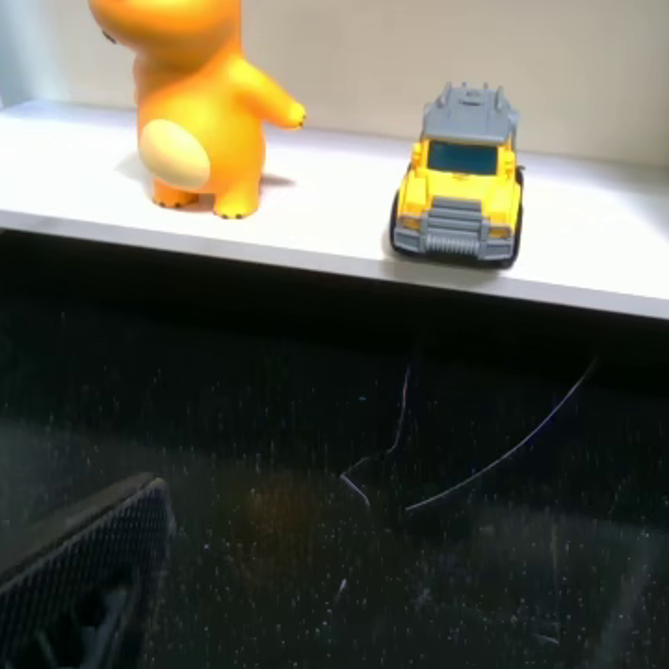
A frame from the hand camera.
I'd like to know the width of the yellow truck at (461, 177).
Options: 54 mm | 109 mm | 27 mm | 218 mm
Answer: 54 mm
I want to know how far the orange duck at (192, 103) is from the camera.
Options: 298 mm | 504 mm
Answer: 298 mm
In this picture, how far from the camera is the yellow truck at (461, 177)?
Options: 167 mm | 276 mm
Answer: 276 mm
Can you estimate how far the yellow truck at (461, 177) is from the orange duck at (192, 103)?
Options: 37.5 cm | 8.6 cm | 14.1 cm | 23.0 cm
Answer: 14.1 cm
